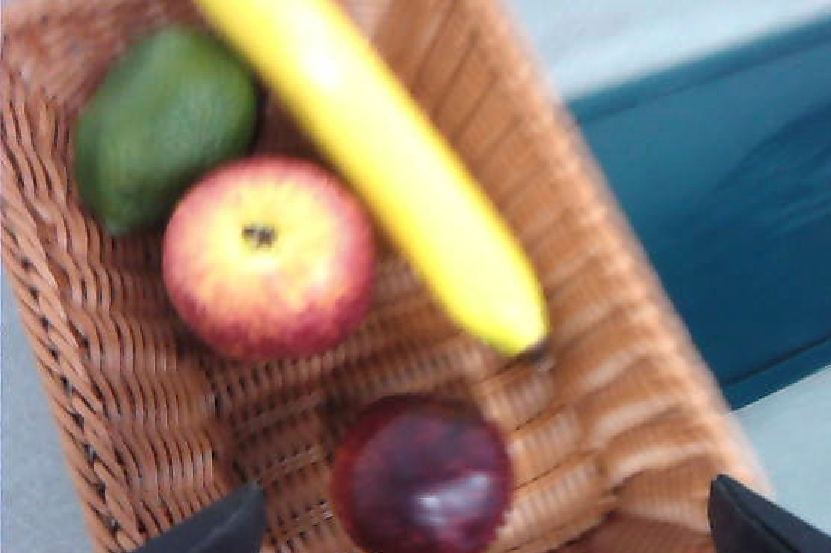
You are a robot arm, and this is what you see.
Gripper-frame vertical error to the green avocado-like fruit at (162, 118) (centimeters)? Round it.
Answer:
It's 6 cm up.
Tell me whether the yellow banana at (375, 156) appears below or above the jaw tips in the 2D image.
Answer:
In the 2D image, the yellow banana at (375, 156) is above the jaw tips.
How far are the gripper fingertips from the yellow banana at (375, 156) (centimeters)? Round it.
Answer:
Around 17 cm to the yellow banana at (375, 156).
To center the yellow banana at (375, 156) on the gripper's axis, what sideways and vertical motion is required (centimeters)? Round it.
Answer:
Go 4 cm left and 4 cm up.
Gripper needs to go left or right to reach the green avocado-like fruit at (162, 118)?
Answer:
Left, I think.
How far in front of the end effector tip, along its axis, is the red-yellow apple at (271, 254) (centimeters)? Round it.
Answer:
Approx. 11 cm.
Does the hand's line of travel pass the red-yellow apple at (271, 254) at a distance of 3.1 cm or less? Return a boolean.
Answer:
False
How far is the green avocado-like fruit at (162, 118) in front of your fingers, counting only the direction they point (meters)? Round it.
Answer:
The green avocado-like fruit at (162, 118): 0.15 m.
